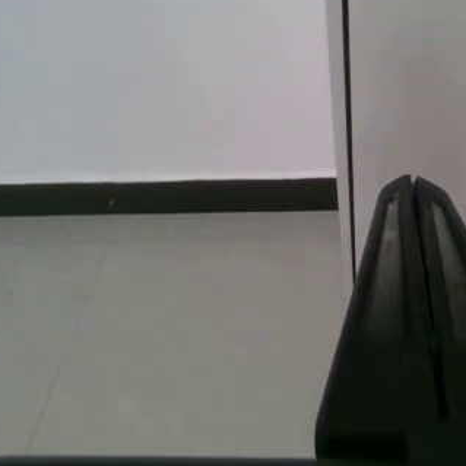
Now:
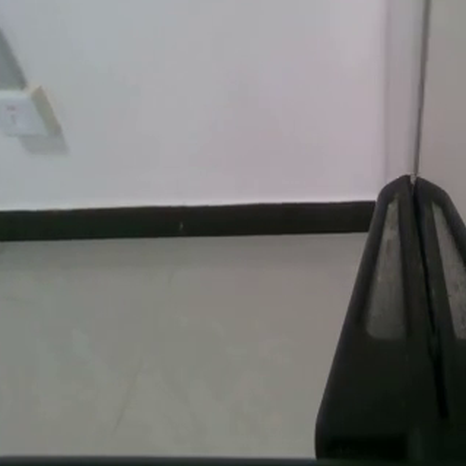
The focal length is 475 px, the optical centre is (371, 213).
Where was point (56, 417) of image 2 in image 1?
out of view
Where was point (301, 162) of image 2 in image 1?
[241, 133]
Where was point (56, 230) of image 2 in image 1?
out of view
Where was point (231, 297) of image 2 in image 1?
[163, 291]
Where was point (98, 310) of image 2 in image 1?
[11, 305]
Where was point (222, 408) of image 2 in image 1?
[142, 429]
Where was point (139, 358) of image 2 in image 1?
[53, 366]
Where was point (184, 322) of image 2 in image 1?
[107, 321]
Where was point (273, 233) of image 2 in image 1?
[217, 211]
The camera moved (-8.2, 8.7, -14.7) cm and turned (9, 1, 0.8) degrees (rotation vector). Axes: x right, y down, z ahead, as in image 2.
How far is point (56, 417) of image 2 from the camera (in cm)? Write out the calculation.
Same point in image 1: out of view, so can't triangulate
Depth ≈ 69.0 cm
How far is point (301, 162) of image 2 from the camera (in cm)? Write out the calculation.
Same point in image 1: (241, 133)
Lens distortion: small
Without the rotation = (241, 133) rotated by (-9, -1, -0.8) degrees = (233, 210)
Disparity in x = 233 - 301 = -68 px
Pixels from centre = 233 - 371 = -138 px
Depth = (focal length × move right - pixels from centre × move ahead) / disparity = (475 × (-8.2) - (-138) × (-14.7)) / (-68) = (-3895 - 2028.6) / (-68) = -5923.6 / (-68) = 87.1 cm
